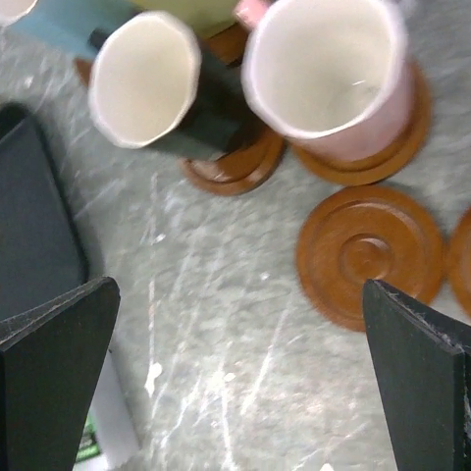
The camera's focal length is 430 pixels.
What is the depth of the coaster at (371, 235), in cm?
31.6
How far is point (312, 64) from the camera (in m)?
0.274
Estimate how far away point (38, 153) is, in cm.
47.3
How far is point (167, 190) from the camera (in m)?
0.402
